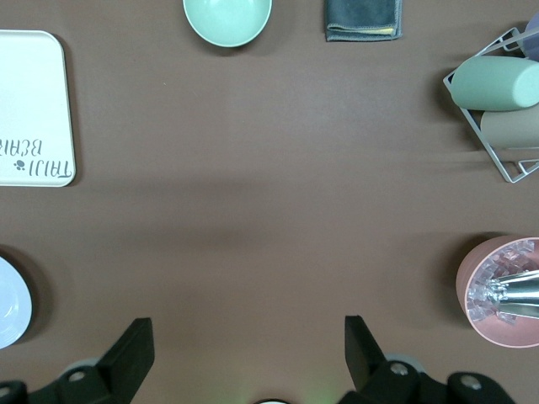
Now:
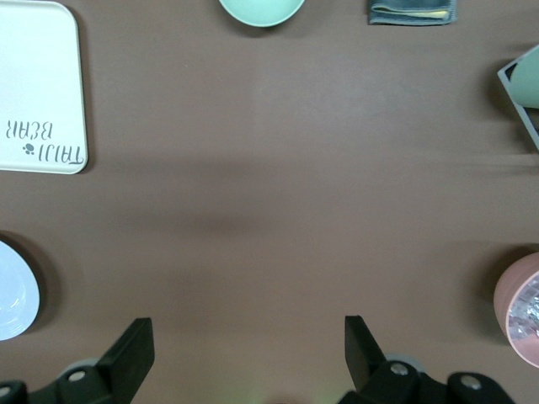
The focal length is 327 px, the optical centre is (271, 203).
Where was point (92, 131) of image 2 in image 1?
[79, 146]
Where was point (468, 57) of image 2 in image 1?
[416, 67]
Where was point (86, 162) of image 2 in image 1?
[74, 175]
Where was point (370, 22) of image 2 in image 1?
[327, 39]
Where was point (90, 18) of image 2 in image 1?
[75, 44]
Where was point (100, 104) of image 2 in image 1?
[86, 121]
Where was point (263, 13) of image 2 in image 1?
[231, 34]
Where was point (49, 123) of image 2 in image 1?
[38, 140]
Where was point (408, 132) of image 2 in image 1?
[369, 136]
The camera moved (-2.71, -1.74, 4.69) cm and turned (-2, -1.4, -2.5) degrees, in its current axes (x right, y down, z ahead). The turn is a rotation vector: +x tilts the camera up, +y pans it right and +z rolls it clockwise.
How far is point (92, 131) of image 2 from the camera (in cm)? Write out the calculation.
Match in image 1: (79, 146)
Lens distortion: small
Without the rotation = (79, 146) rotated by (2, 1.4, 2.5) degrees = (91, 127)
Parallax in y = 127 - 131 = -4 px, too small to triangulate
Depth ~ 54.5 cm
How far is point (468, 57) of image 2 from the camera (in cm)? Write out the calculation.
Match in image 1: (416, 67)
Lens distortion: small
Without the rotation = (416, 67) rotated by (2, 1.4, 2.5) degrees = (434, 59)
Parallax in x = 434 - 468 = -34 px
Pixels from centre = 434 - 271 = 163 px
Depth = (focal length * move right - pixels from centre * move ahead) / parallax = (327 * (-2.71) - 163 * 4.69) / (-34) = (-886.17 - 764.47) / (-34) = -1650.64 / (-34) = 48.5 cm
